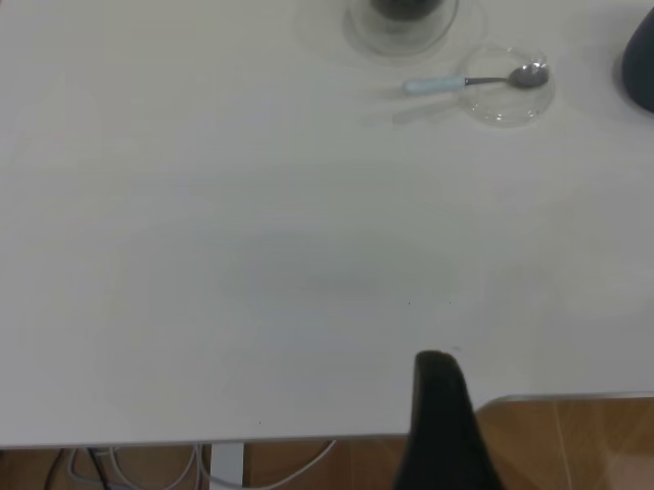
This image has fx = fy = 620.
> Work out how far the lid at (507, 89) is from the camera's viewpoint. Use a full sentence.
From the viewpoint of this photo, the lid at (507, 89) is 57.8 centimetres away.
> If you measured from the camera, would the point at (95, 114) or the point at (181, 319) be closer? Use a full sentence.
The point at (95, 114) and the point at (181, 319) differ in depth, and the closer of them is the point at (181, 319).
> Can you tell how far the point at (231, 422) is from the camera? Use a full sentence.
From where the picture was taken, the point at (231, 422) is about 45.4 centimetres away.
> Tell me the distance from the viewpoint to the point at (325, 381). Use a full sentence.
The point at (325, 381) sits 46.6 centimetres from the camera.
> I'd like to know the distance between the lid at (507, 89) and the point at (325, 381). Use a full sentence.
The point at (325, 381) lies at a distance from the lid at (507, 89) of about 31.7 centimetres.
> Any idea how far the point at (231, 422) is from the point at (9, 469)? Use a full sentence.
The estimated distance from the point at (9, 469) to the point at (231, 422) is 117.8 centimetres.
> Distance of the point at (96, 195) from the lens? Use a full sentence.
The depth at the point at (96, 195) is 53.2 centimetres.
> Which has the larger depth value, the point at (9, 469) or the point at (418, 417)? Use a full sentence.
Of the point at (9, 469) and the point at (418, 417), the more distant from the viewpoint is the point at (9, 469).
